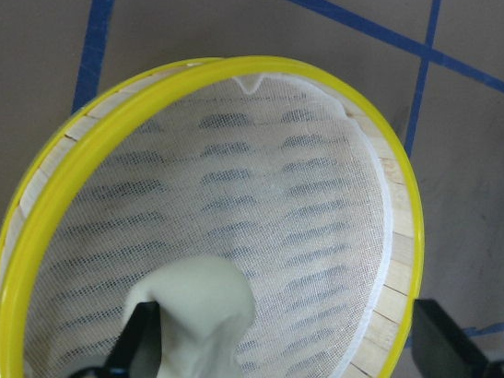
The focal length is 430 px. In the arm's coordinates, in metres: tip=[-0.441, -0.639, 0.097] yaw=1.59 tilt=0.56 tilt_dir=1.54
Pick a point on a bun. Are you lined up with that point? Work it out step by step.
Bun: pixel (196, 309)
Going straight down, the gripper lands at: (234, 277)
Offset right in the picture ≈ -0.025 m
Offset up in the picture ≈ -0.003 m
Picture right, in the arm's axes = (cos(yaw), sin(yaw)) = (cos(1.59), sin(1.59)) = (-0.019, 1.000)
Picture up, in the arm's axes = (-sin(yaw), cos(yaw)) = (-1.000, -0.019)
Move = offset right × picture right + offset up × picture up = -0.025 × (-0.019, 1.000) + (-0.003) × (-1.000, -0.019) = (0.003, -0.025) m
Target = tip + move = (-0.441, -0.639) + (0.003, -0.025) = (-0.438, -0.664) m
Length of the move = √(0.003² + (-0.025)²) = 0.025 m
Lined up (within 0.02 m)? 0.025 ≥ 0.02, so no
